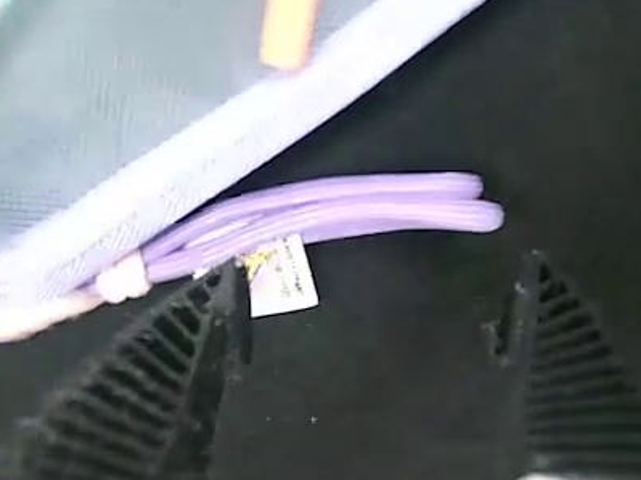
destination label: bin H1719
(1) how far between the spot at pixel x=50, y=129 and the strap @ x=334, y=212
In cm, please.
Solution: ~6.9cm
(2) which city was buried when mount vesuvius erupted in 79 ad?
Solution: pompeii was buried by the eruption, along with nearby towns like herculaneum.
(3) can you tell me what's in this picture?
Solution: a black two-fingered gripper is open over a dark surface, near a purple looped cord with a small printed tag and a pale mesh-like fabric item with a light edge.
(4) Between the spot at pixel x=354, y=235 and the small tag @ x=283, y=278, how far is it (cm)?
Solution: ~2.2cm
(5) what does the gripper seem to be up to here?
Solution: it looks like it's getting ready to grab the purple looped cord or the item it's joined to.
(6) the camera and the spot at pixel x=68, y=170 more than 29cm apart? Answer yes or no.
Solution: no
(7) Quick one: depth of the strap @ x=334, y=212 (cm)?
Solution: ~17.5cm
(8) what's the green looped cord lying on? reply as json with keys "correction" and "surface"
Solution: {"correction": "the looped cord is purple, not green", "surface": "a dark, black-looking surface"}
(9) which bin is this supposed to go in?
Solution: bin H1719
